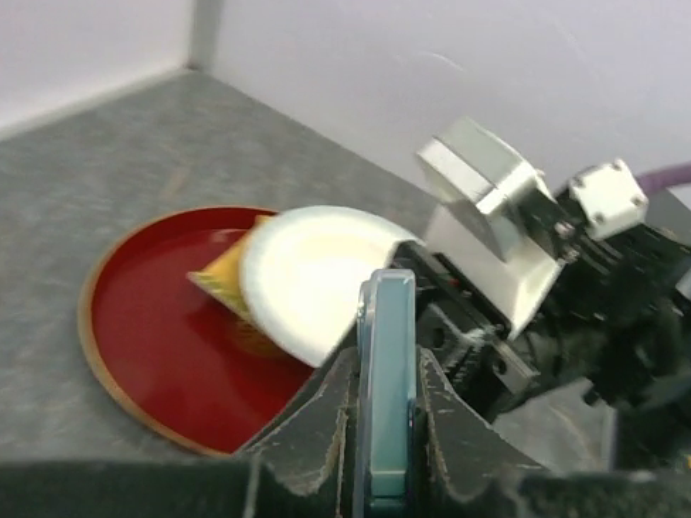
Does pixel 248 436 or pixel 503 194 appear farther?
pixel 248 436

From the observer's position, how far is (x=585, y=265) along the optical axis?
0.794ft

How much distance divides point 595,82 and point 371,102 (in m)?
0.309

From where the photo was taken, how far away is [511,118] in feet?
2.470

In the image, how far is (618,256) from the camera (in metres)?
0.231

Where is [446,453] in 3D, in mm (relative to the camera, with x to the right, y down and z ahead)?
(14, 28, 77)

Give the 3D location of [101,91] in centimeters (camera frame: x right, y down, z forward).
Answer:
(-31.0, -21.3, 74.9)

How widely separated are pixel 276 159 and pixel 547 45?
0.376 m

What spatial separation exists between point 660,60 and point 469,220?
1.972 feet

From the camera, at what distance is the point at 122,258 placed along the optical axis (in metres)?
0.523

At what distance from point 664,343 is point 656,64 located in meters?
0.515

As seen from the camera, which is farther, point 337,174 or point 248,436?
point 337,174

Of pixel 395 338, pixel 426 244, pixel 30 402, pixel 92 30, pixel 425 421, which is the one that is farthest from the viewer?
pixel 92 30

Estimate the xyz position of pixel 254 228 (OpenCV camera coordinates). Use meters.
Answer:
(-0.097, -0.032, 0.609)

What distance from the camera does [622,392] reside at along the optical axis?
0.285 metres

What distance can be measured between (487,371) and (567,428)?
0.397 meters

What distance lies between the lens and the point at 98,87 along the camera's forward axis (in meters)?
0.751

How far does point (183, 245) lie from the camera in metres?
0.573

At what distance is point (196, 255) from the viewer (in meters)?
0.570

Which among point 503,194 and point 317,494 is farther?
point 503,194

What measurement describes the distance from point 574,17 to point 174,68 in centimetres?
57.2

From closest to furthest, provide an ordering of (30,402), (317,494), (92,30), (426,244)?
1. (317,494)
2. (426,244)
3. (30,402)
4. (92,30)

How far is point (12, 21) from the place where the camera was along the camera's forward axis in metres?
0.609
